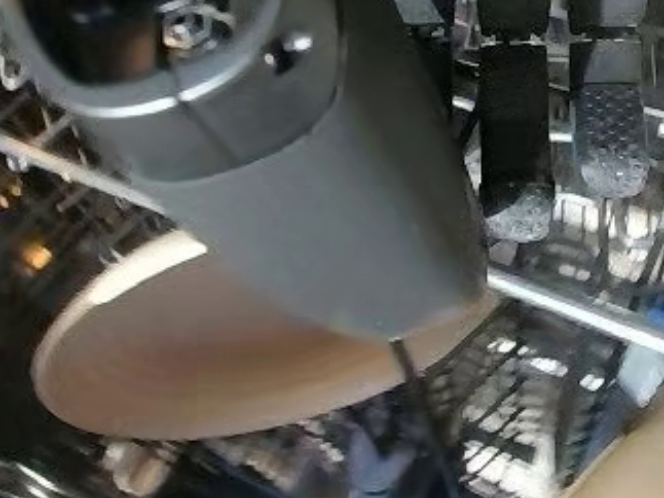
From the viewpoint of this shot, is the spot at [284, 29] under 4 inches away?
Yes.
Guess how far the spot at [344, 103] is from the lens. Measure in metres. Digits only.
0.064
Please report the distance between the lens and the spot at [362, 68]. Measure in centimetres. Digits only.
6.4
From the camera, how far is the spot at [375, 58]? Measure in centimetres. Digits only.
6.6
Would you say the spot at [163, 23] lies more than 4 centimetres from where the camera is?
Yes.
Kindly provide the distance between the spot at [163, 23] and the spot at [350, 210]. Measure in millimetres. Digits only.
28
